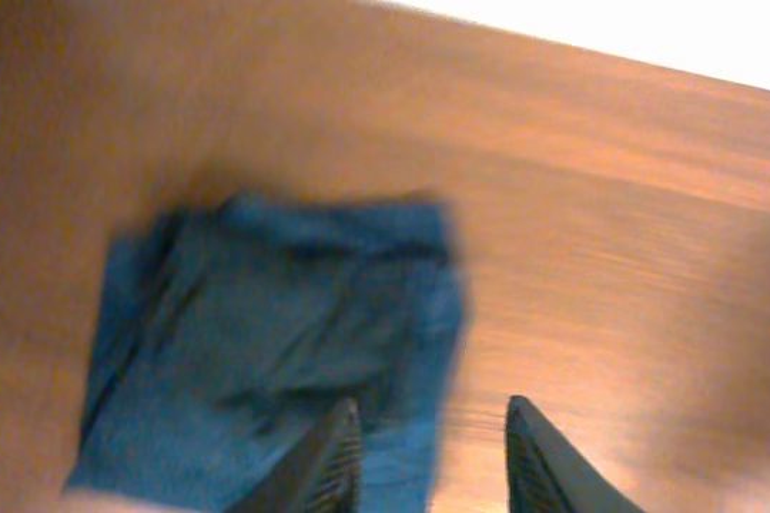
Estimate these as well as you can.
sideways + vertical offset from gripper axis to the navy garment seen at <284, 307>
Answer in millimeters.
119 millimeters to the left, 122 millimeters down.

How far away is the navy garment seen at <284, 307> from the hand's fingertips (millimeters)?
292 millimeters.

